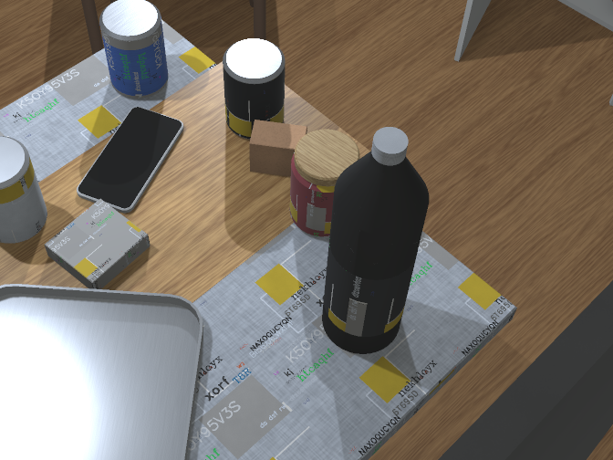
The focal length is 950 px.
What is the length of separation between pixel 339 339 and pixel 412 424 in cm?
100.8

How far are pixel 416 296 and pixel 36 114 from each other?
1.747ft

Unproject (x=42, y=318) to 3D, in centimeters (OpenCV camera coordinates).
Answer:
(-28.8, 9.6, 105.0)

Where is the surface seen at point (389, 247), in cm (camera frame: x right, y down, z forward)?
(7.6, 1.6, 86.9)

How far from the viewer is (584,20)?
268.9 cm

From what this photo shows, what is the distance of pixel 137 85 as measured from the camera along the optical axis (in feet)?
3.982

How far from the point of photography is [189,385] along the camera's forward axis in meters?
1.011

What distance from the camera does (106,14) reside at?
46.00 inches

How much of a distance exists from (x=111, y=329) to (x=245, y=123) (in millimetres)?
305

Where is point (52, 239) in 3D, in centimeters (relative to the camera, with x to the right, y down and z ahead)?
(-28.5, 1.1, 108.2)

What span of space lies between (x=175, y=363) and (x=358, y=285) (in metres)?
0.231

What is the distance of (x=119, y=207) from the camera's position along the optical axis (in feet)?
3.711

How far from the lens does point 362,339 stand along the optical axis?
1.013 meters

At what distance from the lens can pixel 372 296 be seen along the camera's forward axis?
939 millimetres

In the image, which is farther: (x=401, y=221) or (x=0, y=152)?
(x=0, y=152)

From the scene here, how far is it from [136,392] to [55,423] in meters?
0.086

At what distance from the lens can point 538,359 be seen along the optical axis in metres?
0.427

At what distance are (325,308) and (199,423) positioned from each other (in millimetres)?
178

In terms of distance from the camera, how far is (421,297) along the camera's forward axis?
3.557 feet
